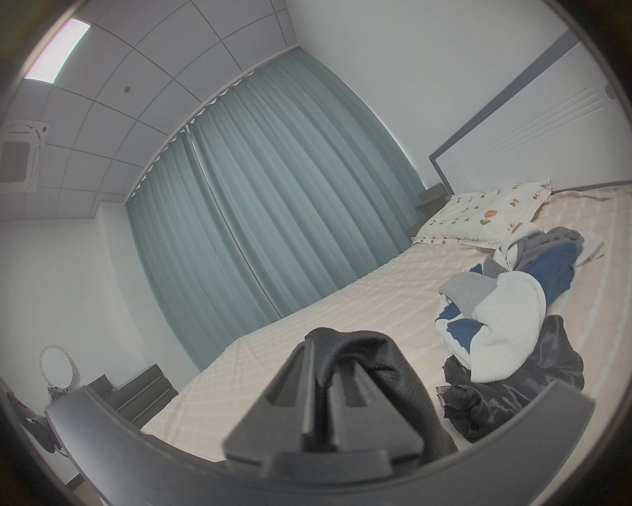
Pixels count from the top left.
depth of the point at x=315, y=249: 1.4 metres
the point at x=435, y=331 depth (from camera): 0.3 metres
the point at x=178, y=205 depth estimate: 1.6 metres
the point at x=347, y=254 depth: 1.4 metres
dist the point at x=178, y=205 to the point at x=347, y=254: 1.9 metres
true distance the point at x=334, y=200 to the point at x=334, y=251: 0.4 metres
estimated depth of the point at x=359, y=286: 0.9 metres
